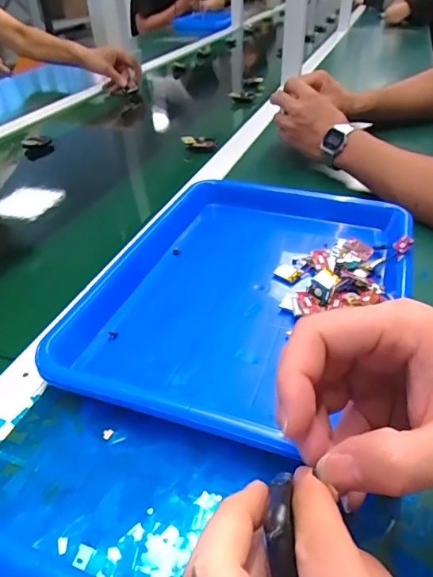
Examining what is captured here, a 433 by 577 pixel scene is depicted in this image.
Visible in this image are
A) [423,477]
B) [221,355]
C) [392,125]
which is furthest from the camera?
[392,125]

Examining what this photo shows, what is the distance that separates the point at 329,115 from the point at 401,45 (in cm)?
128.1

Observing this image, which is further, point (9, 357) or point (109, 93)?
point (9, 357)

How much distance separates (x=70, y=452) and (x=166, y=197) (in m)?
1.12

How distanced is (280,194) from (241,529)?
0.42 m

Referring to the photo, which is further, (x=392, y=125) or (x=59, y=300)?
(x=59, y=300)

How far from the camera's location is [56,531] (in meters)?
0.24

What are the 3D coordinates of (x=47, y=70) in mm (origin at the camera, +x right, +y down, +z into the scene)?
(-394, -507, 1044)

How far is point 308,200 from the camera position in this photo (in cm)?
50.4

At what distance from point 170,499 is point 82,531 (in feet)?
0.16

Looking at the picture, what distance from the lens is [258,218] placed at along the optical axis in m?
0.52

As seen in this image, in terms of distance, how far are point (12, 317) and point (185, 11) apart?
1588 millimetres

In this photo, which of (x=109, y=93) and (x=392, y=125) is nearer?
(x=392, y=125)

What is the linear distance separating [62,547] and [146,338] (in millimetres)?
155

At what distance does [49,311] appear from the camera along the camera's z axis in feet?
4.39

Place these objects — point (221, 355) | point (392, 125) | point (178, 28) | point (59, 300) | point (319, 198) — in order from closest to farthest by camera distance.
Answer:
point (221, 355) → point (319, 198) → point (392, 125) → point (59, 300) → point (178, 28)

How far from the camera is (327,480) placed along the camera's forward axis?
0.17 m

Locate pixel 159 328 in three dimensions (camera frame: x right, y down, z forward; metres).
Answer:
(-0.046, 0.033, 0.367)

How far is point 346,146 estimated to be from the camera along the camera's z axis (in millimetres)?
574

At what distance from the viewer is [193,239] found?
49.3cm

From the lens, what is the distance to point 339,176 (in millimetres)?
627

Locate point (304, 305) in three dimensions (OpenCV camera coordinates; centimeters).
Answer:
(7.3, 1.4, 37.1)

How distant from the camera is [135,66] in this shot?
1000 mm
